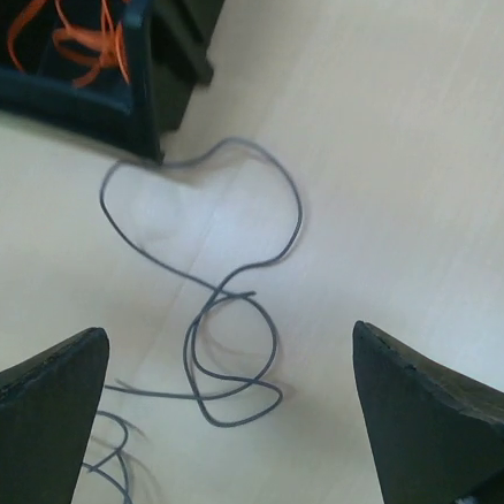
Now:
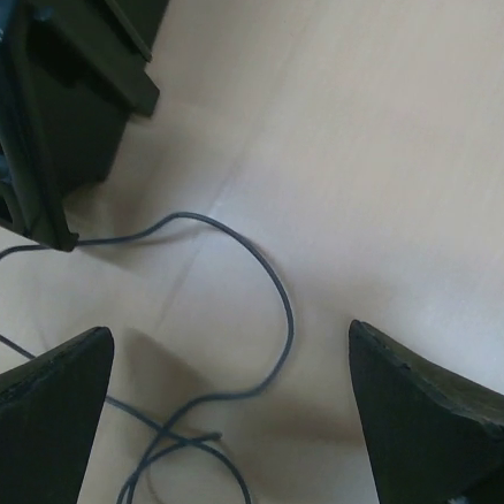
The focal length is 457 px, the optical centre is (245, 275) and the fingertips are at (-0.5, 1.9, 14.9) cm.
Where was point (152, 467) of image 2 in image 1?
[210, 312]
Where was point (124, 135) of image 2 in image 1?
[190, 99]
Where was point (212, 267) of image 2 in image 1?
[247, 183]
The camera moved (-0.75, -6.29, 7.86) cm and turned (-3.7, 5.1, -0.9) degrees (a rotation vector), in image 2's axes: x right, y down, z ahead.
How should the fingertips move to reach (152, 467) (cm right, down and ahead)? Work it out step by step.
Same point in image 1: (210, 312)
Lens distortion: small
With the camera's turn undone = (210, 312) rotated by (3.7, -5.1, 0.9) degrees = (169, 282)
Parallax in y = 282 - 467 = -185 px
Pixels from centre = 282 - 275 = 7 px
Depth = (focal length * move down - pixels from centre * move ahead) / parallax = (457 * (-6.29) - 7 * 7.86) / (-185) = (-2874.53 - 55.02) / (-185) = -2929.55 / (-185) = 15.8 cm
Right of the camera = (x - centre x) * depth / focal length = (152 - 245) * 15.8 / 457 = -3.2 cm
Down from the camera = (y - centre y) * depth / focal length = (467 - 275) * 15.8 / 457 = 6.6 cm
From the fingertips = (right, down, depth) - fingertips = (-3.2, 6.6, 15.8) - (-0.5, 1.9, 14.9) = (-2.7, 4.7, 0.9) cm
Would the fingertips close on that exact spot? no
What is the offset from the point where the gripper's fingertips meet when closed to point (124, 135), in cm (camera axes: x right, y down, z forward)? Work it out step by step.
Same point in image 1: (190, 99)
Lens distortion: small
With the camera's turn undone = (190, 99) rotated by (3.7, -5.1, 0.9) degrees = (149, 60)
Parallax in y = 60 - 135 = -75 px
Pixels from centre = 60 - 275 = -215 px
Depth = (focal length * move down - pixels from centre * move ahead) / parallax = (457 * (-6.29) - (-215) * 7.86) / (-75) = (-2874.53 - (-1689.9)) / (-75) = -1184.63 / (-75) = 15.8 cm
Right of the camera = (x - centre x) * depth / focal length = (124 - 245) * 15.8 / 457 = -4.2 cm
Down from the camera = (y - centre y) * depth / focal length = (135 - 275) * 15.8 / 457 = -4.8 cm
From the fingertips = (right, down, depth) - fingertips = (-4.2, -4.8, 15.8) - (-0.5, 1.9, 14.9) = (-3.7, -6.7, 0.9) cm
Would the fingertips close on that exact spot? no
